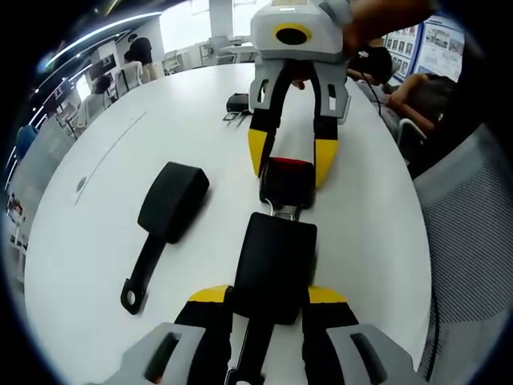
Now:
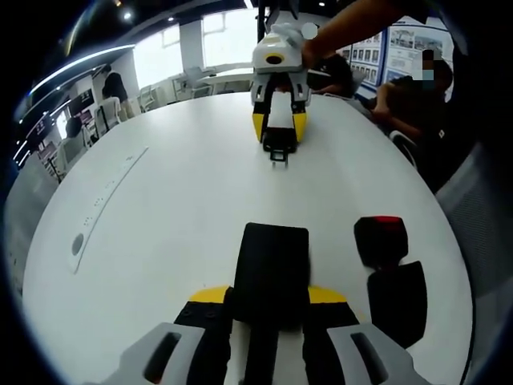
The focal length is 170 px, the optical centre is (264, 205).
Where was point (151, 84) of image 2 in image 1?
[176, 49]
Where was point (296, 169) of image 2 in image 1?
[246, 128]
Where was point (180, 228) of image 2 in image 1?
[143, 169]
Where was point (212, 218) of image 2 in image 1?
[164, 162]
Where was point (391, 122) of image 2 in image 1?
[405, 110]
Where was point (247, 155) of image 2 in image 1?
[213, 115]
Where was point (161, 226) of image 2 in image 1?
[133, 167]
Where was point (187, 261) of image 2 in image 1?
[138, 190]
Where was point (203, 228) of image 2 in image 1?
[155, 169]
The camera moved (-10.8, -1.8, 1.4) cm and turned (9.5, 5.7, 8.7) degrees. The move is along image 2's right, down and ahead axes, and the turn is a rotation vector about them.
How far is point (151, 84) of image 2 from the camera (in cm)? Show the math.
Match in image 1: (176, 49)
Lens distortion: too large to triangulate
Depth ≈ 269.6 cm
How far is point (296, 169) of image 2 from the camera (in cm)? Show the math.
Match in image 1: (246, 128)
Lens distortion: too large to triangulate
Depth ≈ 23.0 cm
